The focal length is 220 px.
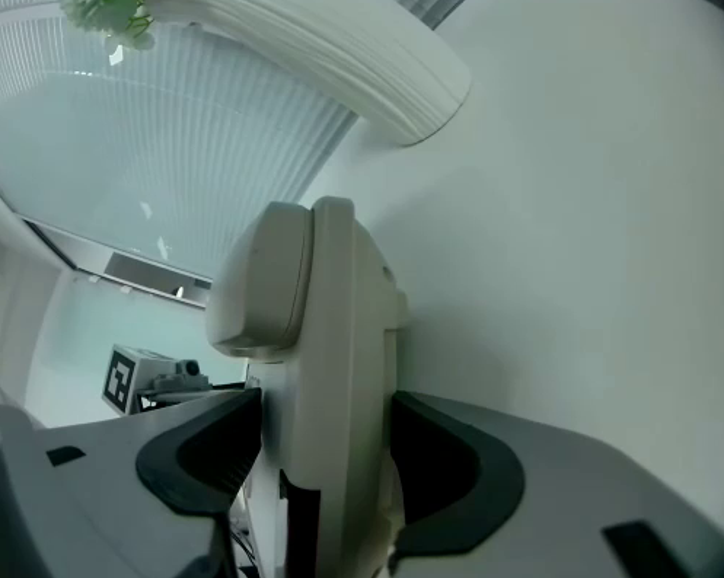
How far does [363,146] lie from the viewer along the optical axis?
25.7cm

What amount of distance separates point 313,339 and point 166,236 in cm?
96.5

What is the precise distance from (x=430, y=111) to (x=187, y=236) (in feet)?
2.879

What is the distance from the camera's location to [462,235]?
10.9cm

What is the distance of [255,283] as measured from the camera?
0.195 feet

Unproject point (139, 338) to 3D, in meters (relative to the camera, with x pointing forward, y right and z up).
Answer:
(1.234, -1.794, -0.437)

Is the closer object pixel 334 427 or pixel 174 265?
pixel 334 427

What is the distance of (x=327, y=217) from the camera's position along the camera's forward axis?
0.070 metres

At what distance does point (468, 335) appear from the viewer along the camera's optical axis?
93 millimetres

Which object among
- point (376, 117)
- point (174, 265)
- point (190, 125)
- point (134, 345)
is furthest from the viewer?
point (134, 345)

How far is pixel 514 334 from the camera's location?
76 millimetres

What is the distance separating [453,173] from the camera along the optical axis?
12.1 centimetres

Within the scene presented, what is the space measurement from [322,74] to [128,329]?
2.227 m

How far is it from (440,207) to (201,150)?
21.76 inches

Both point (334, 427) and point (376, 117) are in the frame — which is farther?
point (376, 117)

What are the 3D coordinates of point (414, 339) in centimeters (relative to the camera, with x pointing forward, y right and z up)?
(11.8, 2.8, -2.7)

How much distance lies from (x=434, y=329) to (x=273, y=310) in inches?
3.17

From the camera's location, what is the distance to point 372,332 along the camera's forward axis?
7.5 cm

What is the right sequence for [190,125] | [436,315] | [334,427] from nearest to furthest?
[334,427] < [436,315] < [190,125]

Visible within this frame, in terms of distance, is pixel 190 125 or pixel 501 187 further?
pixel 190 125

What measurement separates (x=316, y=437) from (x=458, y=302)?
83mm

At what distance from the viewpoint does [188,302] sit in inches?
60.60

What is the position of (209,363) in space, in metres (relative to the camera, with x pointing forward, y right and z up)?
(1.490, -1.230, -0.630)
